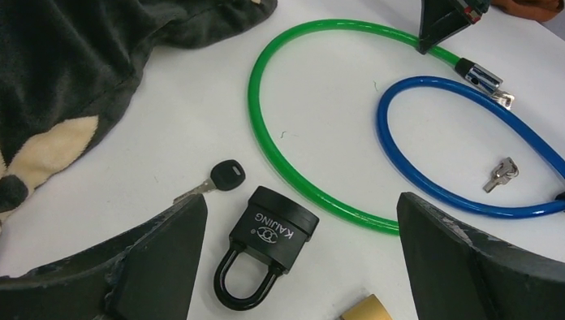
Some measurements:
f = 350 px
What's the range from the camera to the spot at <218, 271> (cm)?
~25.6 cm
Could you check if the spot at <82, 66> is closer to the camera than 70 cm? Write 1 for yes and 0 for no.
1
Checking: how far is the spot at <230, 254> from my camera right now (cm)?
~26.1 cm
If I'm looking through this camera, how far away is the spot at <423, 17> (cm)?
~41.0 cm
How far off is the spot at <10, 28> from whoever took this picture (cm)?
~21.8 cm
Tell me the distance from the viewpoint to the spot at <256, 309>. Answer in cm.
~25.7 cm
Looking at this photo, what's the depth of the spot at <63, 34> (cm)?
~24.7 cm
